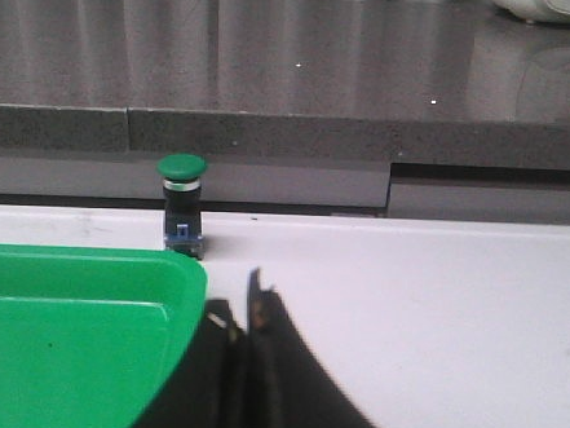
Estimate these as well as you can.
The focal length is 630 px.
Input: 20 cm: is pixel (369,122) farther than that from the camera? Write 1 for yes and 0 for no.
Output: 1
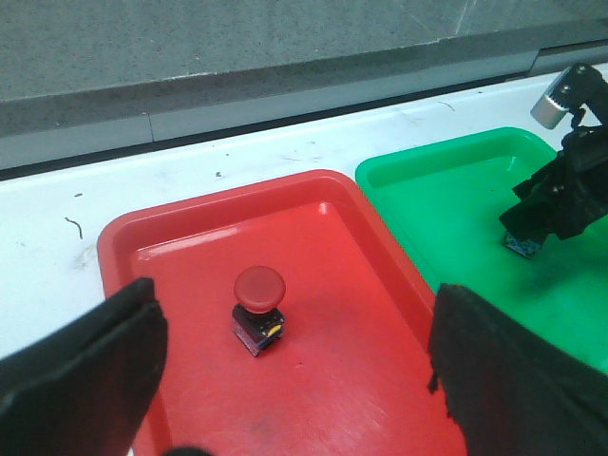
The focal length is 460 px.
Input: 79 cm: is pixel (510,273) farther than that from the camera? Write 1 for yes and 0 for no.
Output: 0
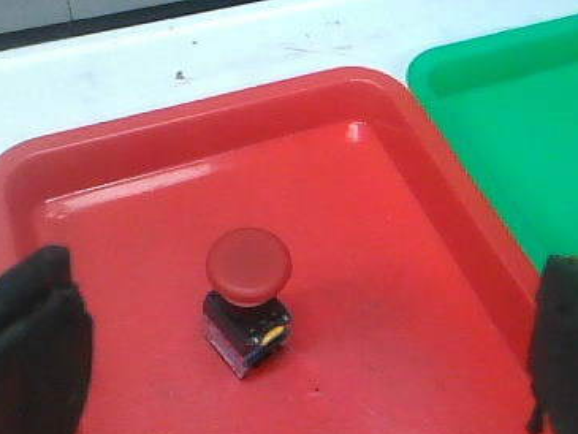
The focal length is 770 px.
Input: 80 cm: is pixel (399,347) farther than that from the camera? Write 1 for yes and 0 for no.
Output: 0
